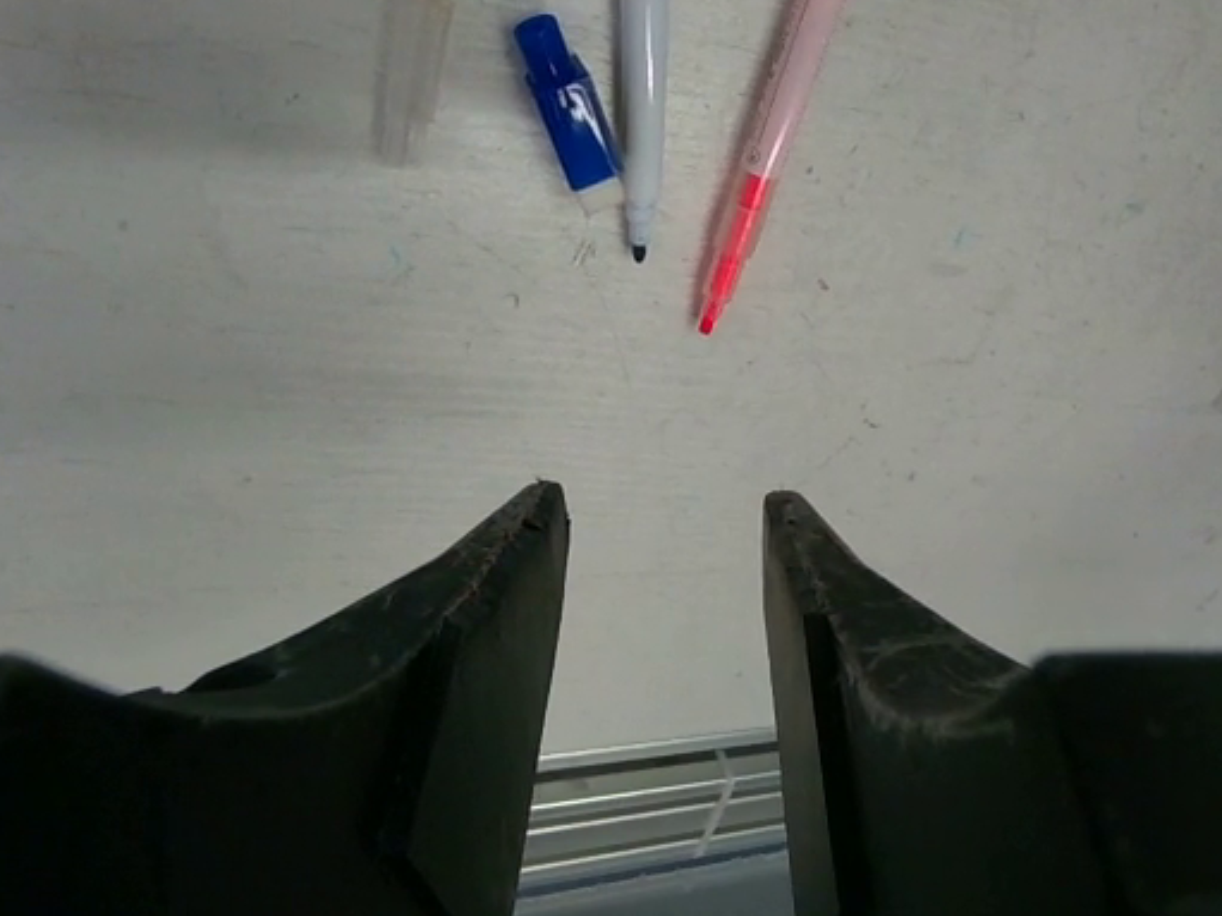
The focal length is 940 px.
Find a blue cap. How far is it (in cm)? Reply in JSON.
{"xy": [560, 84], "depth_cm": 18.1}
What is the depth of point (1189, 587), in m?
0.422
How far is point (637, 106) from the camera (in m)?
0.192
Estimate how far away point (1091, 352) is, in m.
0.299
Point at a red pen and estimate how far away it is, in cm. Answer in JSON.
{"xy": [795, 46], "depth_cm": 19.6}
